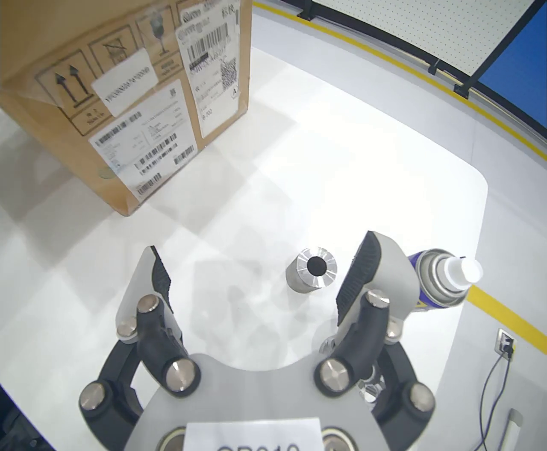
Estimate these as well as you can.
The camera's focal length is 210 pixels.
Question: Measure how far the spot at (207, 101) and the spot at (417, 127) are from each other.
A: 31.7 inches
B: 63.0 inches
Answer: B

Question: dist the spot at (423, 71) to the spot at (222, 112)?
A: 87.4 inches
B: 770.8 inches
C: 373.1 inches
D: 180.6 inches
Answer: A

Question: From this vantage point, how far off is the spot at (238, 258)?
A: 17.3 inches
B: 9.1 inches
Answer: B

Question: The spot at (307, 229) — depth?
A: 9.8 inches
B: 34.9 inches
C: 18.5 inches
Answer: A

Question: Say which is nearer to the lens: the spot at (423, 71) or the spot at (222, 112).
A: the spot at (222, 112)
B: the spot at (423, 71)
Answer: A

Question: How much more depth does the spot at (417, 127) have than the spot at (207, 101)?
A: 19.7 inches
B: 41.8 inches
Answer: B

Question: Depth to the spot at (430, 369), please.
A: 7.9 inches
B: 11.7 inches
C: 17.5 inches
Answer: A

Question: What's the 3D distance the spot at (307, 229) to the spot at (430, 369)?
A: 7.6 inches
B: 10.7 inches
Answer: A

